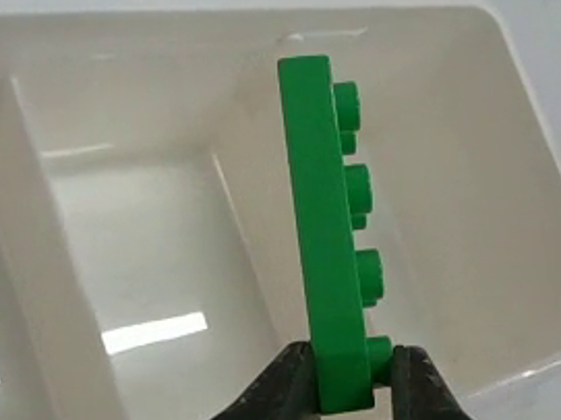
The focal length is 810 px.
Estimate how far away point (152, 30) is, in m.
0.234
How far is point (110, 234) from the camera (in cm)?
29.3
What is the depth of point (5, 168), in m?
0.245
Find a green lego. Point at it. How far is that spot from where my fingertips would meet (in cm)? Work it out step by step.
Where the fingertips would meet: at (367, 362), depth: about 14.9 cm
Green lego: at (334, 191), depth: about 14.3 cm
Ahead = object depth - fingertip depth = 14.3 - 14.9 = -0.6 cm
Right of the fingertips: about -0.6 cm
Down from the fingertips: about -3.1 cm
Total distance = sqrt(ahead^2 + right^2 + down^2) = sqrt((-0.6)^2 + (-0.6)^2 + (-3.1)^2) = 3.2 cm
